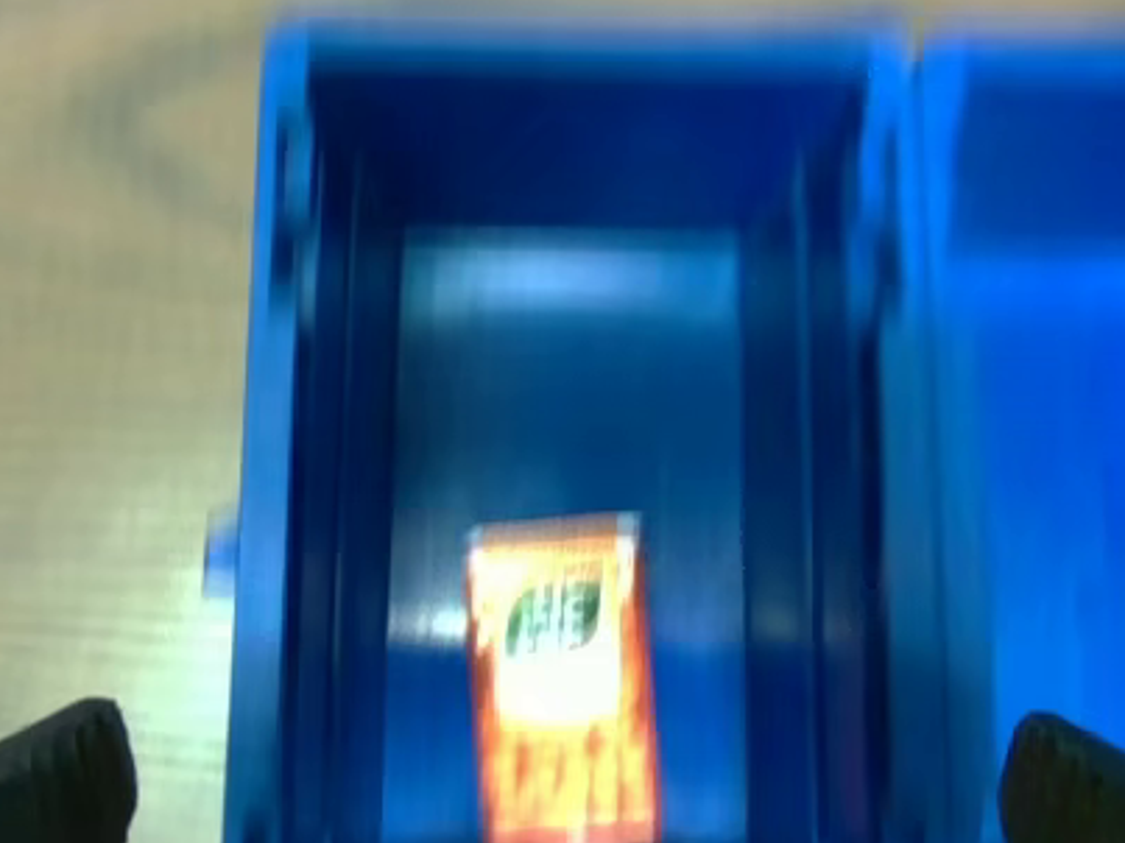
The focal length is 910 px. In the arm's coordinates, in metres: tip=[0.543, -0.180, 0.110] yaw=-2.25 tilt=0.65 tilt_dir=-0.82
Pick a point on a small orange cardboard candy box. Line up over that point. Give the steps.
Small orange cardboard candy box: pixel (565, 688)
Spot straight below the gripper: (531, 699)
Gap right in the picture ≈ 0.005 m
Gap up in the picture ≈ 0.002 m
Picture right, in the arm's axes = (cos(yaw), sin(yaw)) = (cos(-2.25), sin(-2.25)) = (-0.628, -0.778)
Picture up, in the arm's axes = (-sin(yaw), cos(yaw)) = (0.778, -0.628)
Move = gap right × picture right + gap up × picture up = 0.005 × (-0.628, -0.778) + 0.002 × (0.778, -0.628) = (-0.002, -0.005) m
Target = tip + move = (0.543, -0.180) + (-0.002, -0.005) = (0.541, -0.185) m
Length of the move = √((-0.002)² + (-0.005)²) = 0.005 m
Lined up before the move (within 0.02 m)? 0.005 < 0.02, so yes
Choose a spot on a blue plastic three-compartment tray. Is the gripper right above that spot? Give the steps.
Blue plastic three-compartment tray: pixel (302, 347)
Spot straight below the gripper: (531, 699)
Gap right in the picture ≈ -0.036 m
Gap up in the picture ≈ 0.053 m
Picture right, in the arm's axes = (cos(yaw), sin(yaw)) = (cos(-2.25), sin(-2.25)) = (-0.628, -0.778)
Picture up, in the arm's axes = (-sin(yaw), cos(yaw)) = (0.778, -0.628)
Move = gap right × picture right + gap up × picture up = -0.036 × (-0.628, -0.778) + 0.053 × (0.778, -0.628) = (0.064, -0.005) m
Target = tip + move = (0.543, -0.180) + (0.064, -0.005) = (0.607, -0.185) m
Length of the move = √(0.064² + (-0.005)²) = 0.064 m
Lined up (within 0.02 m)? 0.064 ≥ 0.02, so no
